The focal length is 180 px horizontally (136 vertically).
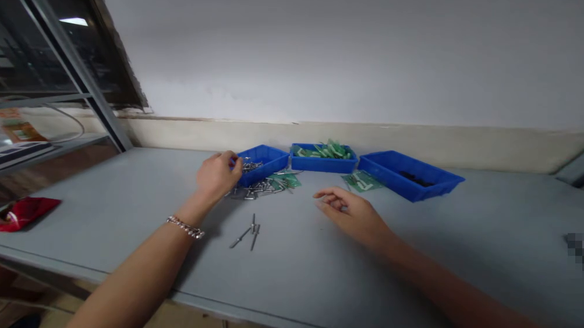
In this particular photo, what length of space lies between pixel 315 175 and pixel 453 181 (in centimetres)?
23.8

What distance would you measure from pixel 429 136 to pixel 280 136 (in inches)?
13.34

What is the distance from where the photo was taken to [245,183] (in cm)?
36.3

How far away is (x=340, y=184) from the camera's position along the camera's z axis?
0.419 m

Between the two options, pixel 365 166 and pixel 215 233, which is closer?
pixel 215 233

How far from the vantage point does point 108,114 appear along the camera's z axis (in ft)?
1.369

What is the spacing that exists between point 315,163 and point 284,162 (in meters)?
0.072

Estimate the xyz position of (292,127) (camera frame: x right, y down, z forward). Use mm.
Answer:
(0, -127, 465)

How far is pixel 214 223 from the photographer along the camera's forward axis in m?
0.287

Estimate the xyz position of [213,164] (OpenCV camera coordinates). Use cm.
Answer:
(-12.6, 0.1, 27.3)

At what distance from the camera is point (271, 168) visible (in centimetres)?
40.9

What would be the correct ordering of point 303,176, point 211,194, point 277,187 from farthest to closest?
point 303,176
point 277,187
point 211,194

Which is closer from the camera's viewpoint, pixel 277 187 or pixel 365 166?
pixel 277 187

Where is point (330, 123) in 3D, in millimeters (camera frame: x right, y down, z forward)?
(92, -132, 459)

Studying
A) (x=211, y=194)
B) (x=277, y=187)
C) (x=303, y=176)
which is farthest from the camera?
(x=303, y=176)

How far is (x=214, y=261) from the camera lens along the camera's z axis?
0.243 m

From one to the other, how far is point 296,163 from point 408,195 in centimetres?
21.4

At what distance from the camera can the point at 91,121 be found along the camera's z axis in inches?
19.22

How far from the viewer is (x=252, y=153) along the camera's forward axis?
17.78 inches

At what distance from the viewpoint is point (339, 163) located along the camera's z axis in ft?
1.428

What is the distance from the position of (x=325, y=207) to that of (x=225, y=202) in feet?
0.593

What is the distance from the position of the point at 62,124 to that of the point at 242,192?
795 mm
